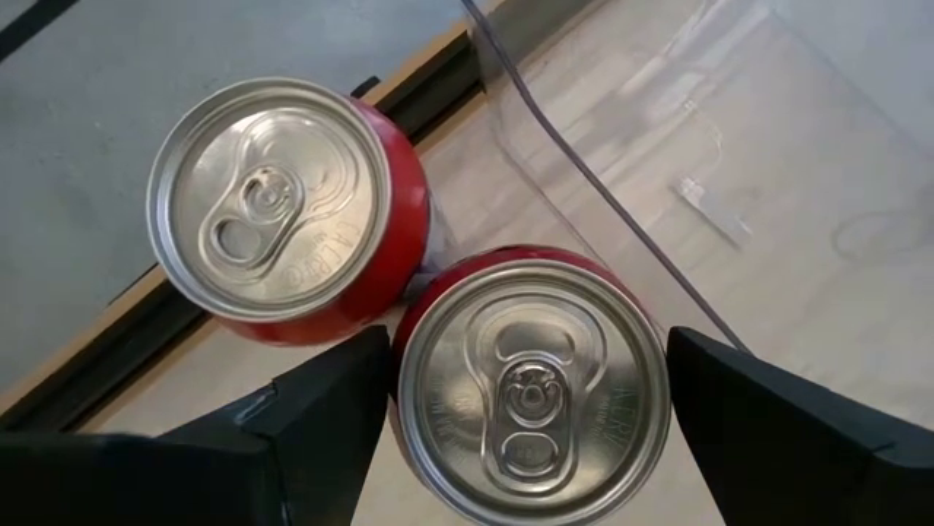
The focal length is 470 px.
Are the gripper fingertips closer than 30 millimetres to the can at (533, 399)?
yes

